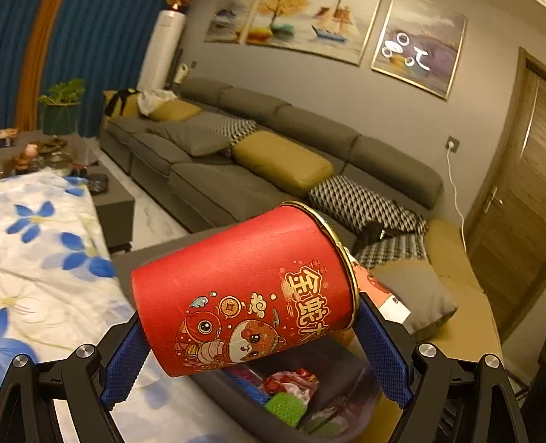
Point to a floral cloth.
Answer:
(26,256)

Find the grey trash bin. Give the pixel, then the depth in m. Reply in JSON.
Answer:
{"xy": [319, 439], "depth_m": 0.108}

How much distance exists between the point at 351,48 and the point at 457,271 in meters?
1.657

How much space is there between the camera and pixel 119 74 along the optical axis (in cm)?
226.7

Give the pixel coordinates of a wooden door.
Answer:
(532, 197)

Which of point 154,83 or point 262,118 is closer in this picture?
point 262,118

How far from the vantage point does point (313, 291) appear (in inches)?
3.74

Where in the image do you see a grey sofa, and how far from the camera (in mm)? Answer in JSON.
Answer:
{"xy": [217, 187], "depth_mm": 1246}

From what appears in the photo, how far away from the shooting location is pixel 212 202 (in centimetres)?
118.2

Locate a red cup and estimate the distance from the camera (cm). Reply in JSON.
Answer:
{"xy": [247, 286], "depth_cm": 9.3}

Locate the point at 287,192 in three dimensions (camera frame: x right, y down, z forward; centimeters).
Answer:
(8.6, -16.6, 149.3)

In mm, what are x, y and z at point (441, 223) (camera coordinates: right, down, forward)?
(1008, 3, 1314)

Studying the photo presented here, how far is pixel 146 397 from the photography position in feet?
0.480

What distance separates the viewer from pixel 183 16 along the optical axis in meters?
2.172

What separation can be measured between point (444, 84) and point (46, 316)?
6.554 ft

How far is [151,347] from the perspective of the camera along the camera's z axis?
0.276 feet

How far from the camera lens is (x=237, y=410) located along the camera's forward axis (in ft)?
0.465

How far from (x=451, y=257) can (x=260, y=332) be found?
41.66 inches

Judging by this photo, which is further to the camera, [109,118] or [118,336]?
[109,118]

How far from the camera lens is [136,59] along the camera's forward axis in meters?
2.327

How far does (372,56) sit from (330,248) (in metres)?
1.958

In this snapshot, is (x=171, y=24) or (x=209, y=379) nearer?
(x=209, y=379)
